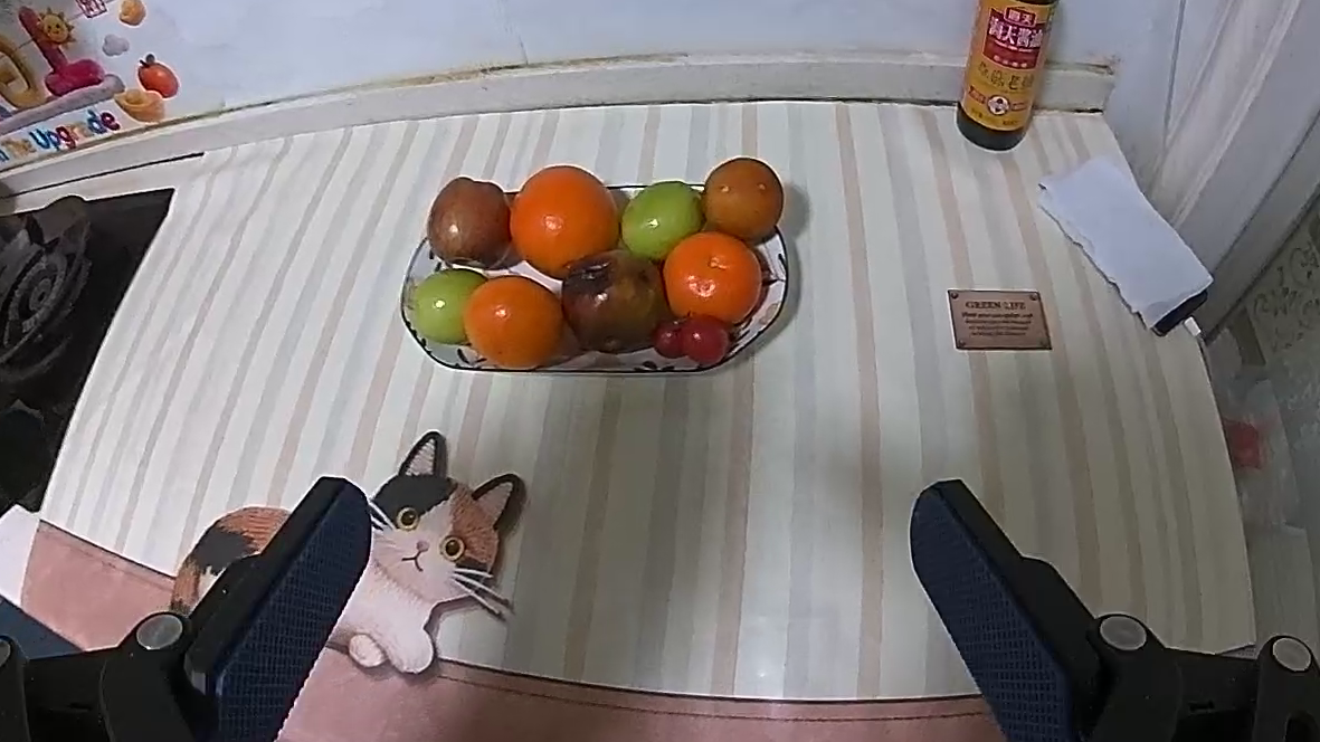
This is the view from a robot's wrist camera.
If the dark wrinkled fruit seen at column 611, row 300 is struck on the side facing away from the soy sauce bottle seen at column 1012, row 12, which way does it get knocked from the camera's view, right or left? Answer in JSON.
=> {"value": "right"}
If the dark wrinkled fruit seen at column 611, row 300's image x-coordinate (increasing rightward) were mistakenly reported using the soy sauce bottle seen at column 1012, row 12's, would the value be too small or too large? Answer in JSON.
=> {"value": "too large"}
